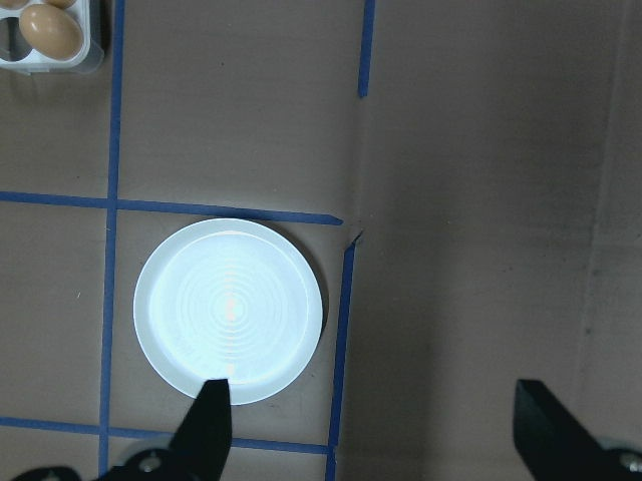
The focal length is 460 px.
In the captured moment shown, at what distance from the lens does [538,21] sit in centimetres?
43.0

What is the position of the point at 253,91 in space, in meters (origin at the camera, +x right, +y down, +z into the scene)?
(-0.069, -0.143, 0.445)

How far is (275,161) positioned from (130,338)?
0.232 meters

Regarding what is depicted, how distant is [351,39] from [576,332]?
358 millimetres

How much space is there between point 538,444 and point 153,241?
0.412 m

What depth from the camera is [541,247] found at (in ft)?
1.475

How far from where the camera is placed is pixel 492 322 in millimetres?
458

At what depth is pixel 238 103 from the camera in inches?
17.59

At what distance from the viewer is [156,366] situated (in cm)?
46.0

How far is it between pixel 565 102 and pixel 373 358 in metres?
0.306

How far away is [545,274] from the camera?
452mm

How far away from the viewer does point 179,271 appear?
45.7 cm

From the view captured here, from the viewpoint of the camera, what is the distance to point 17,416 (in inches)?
19.03

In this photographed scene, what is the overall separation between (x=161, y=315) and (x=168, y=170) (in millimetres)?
143

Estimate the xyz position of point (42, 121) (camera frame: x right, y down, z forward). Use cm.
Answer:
(-27.7, -11.7, 45.4)

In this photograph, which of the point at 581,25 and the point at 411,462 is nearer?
the point at 581,25

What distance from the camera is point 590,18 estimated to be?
0.428 meters

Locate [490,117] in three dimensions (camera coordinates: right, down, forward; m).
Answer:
(0.156, -0.117, 0.440)

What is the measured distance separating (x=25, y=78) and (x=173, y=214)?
19.4cm
